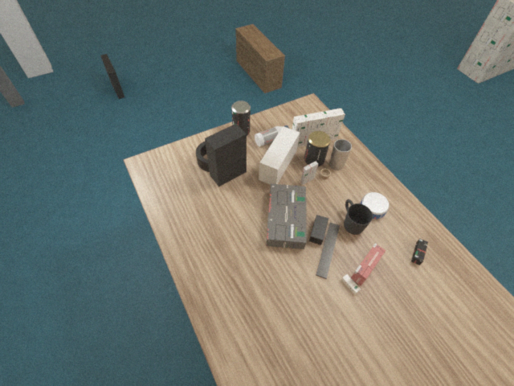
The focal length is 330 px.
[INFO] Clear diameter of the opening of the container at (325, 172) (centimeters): 2.9
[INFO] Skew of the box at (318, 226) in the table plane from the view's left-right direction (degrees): 71
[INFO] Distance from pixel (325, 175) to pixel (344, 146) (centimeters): 11.8
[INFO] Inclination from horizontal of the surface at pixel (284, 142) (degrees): 0
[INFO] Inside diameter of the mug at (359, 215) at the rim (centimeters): 7.1
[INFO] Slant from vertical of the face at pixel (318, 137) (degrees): 90
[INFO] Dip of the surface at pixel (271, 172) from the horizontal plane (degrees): 89
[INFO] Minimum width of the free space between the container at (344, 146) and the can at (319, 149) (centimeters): 1.3
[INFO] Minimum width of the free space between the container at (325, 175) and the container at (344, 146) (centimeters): 2.7
